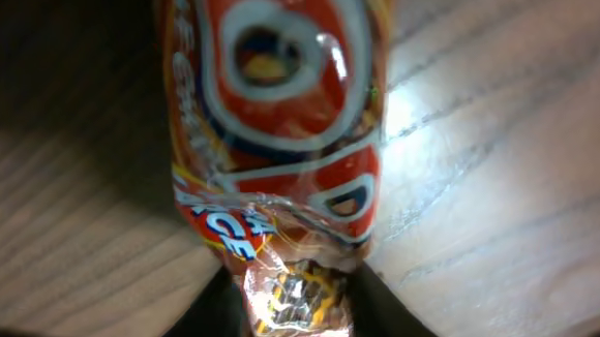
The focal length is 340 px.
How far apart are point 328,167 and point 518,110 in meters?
0.056

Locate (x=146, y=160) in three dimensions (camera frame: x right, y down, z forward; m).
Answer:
(-0.037, -0.002, 0.079)

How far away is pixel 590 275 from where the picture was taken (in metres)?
0.143

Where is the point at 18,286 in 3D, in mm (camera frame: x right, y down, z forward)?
(-88, 37, 101)

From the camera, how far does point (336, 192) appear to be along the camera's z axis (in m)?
0.067

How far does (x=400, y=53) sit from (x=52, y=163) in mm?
83

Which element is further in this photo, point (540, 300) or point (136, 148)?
point (540, 300)

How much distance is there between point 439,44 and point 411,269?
8.2 centimetres

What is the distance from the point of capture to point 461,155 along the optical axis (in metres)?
0.092

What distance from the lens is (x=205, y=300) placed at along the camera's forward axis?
0.231 ft

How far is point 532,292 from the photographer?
146 mm

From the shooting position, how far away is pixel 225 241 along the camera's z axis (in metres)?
0.073

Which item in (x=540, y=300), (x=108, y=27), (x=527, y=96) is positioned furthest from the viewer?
(x=540, y=300)

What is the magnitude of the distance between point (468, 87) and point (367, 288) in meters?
0.052

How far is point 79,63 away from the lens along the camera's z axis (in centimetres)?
6.3

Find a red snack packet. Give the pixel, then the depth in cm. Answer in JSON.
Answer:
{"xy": [280, 113], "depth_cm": 5.7}

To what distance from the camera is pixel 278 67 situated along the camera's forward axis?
0.175 ft

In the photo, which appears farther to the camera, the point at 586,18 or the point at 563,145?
the point at 563,145
